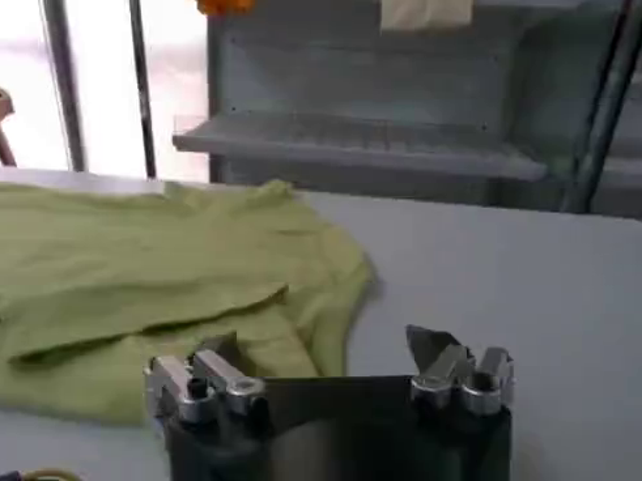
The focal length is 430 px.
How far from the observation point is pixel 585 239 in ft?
1.48

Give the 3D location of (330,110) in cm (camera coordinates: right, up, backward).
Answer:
(2.9, 41.1, -138.0)

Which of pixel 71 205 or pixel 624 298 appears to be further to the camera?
pixel 71 205

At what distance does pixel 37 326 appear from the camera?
26.4 cm

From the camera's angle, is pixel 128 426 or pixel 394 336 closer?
pixel 128 426

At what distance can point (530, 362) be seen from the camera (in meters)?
0.26

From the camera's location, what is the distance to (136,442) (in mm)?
193

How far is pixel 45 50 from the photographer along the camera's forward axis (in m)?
1.66

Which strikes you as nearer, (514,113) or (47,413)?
(47,413)

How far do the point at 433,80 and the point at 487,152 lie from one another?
0.34 m

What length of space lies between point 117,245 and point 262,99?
1.11 meters

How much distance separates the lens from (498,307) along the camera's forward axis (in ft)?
1.05

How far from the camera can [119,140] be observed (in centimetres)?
174.9

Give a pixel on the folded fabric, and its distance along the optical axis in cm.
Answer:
(89, 294), 29.9 cm

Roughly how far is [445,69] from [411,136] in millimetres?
271

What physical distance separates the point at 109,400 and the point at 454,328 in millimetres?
212

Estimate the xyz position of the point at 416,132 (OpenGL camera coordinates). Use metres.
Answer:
(0.272, 0.307, -1.243)

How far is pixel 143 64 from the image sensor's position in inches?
36.80
